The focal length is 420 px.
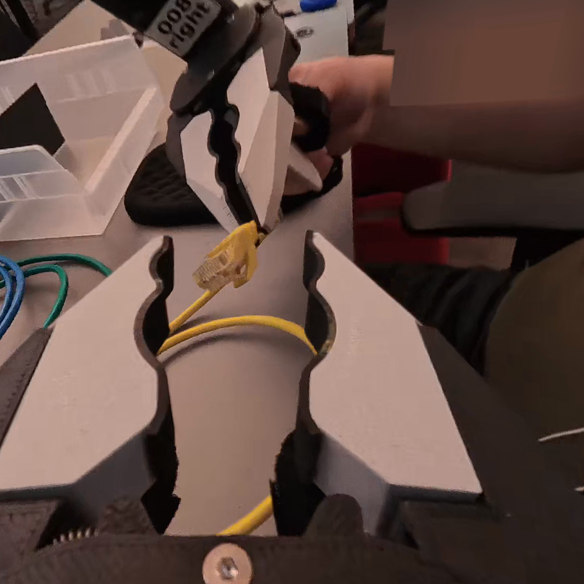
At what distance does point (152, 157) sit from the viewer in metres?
0.410

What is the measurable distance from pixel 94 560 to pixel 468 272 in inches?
17.97

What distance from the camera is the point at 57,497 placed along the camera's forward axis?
60 mm

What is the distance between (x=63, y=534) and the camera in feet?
0.196

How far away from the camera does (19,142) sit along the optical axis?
429 millimetres

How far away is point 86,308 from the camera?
0.308 ft

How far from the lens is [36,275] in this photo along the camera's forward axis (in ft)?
1.157

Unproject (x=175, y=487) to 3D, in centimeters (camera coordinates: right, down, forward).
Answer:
(-6.4, 10.4, 22.6)

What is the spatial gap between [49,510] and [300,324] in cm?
22.9

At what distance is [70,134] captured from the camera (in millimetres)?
498

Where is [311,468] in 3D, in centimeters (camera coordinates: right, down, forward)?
(0.3, 3.1, 7.7)

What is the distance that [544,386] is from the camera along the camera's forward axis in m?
0.280

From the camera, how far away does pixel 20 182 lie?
321 millimetres

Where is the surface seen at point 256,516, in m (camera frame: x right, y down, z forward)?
(-0.018, 0.102, 0.197)

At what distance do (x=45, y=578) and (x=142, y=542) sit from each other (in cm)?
1.1
